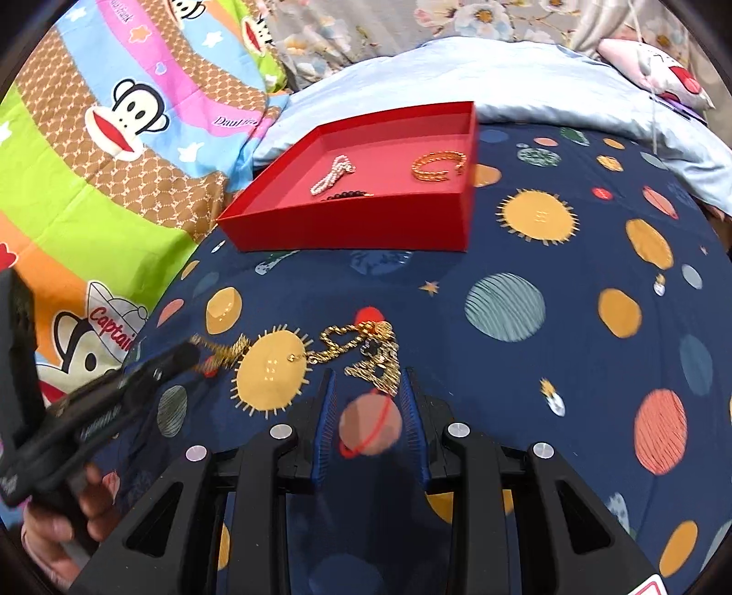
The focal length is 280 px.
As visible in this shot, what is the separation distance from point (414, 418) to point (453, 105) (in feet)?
1.197

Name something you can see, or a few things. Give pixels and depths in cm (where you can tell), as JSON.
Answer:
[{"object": "navy planet-print sheet", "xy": [571, 256], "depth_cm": 15.9}, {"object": "red tray", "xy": [348, 224], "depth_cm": 20.4}, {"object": "gold chain necklace", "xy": [366, 352]}, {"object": "pearl bracelet", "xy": [332, 174]}, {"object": "gold bangle", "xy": [438, 167]}, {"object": "monkey-print blanket", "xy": [115, 118]}]

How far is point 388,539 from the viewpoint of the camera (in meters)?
0.103

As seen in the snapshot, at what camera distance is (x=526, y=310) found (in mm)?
152

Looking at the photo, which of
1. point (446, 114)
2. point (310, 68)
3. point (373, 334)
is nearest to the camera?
point (373, 334)

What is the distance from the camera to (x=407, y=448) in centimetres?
13.0

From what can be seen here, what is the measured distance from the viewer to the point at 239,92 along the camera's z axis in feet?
1.707

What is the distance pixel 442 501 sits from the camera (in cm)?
10.8

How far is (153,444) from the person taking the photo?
175mm

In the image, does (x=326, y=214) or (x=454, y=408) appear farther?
(x=326, y=214)

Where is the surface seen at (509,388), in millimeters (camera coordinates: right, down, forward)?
(73, 42, 130)

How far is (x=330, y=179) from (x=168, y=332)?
25.5 cm

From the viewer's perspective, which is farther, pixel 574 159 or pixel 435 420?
pixel 574 159

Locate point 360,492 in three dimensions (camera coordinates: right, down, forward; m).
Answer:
(-0.004, 0.094, 0.123)

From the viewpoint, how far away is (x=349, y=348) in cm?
17.7

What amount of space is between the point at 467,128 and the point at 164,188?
0.479m

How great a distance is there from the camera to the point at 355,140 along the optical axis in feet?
1.219

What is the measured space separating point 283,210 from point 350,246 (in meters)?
0.063
